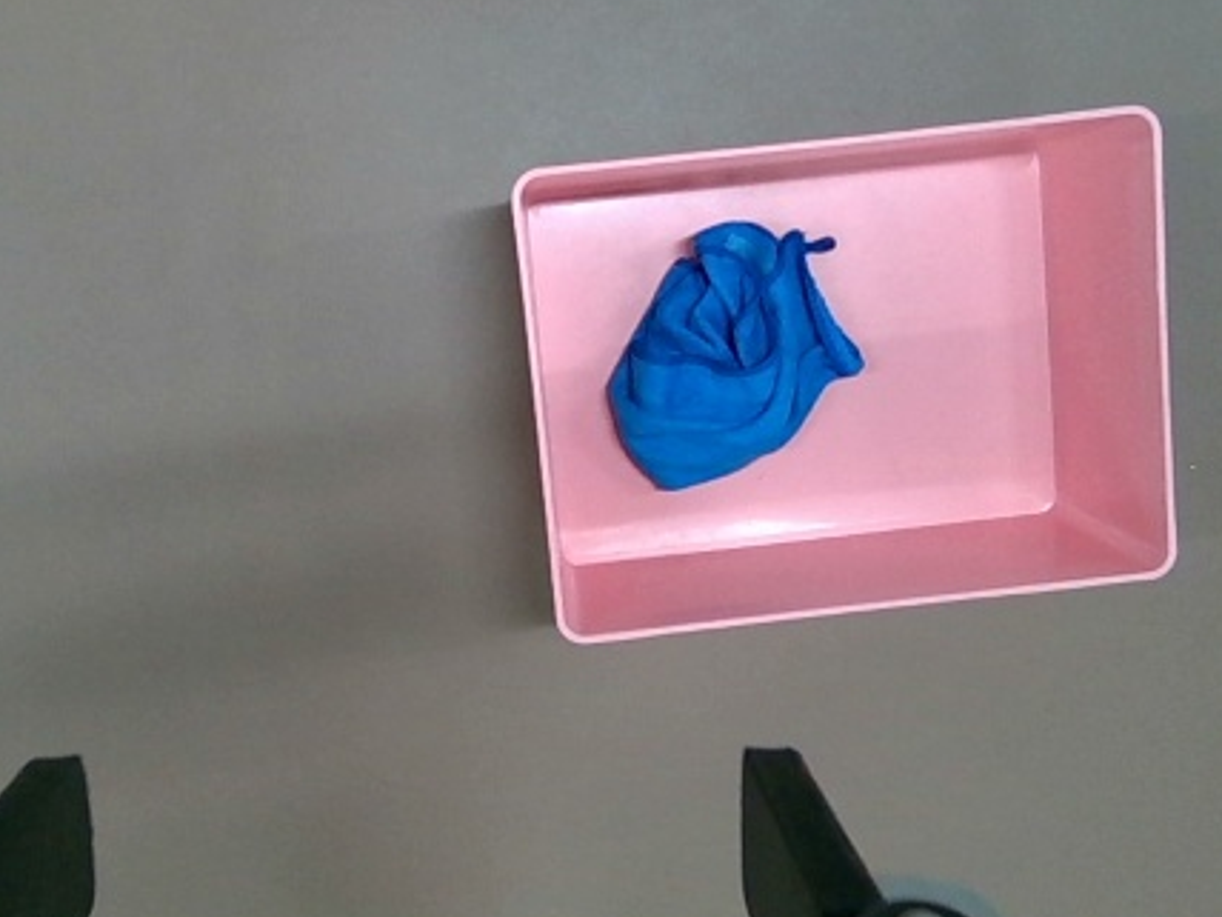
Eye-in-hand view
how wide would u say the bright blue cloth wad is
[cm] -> 14.3 cm
